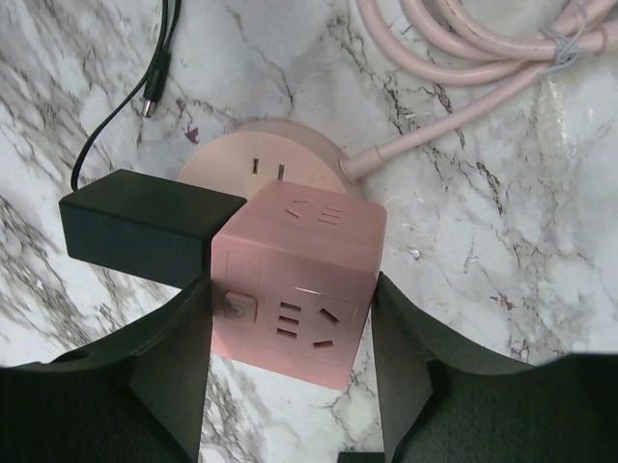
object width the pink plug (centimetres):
6
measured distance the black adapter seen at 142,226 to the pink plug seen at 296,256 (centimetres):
7
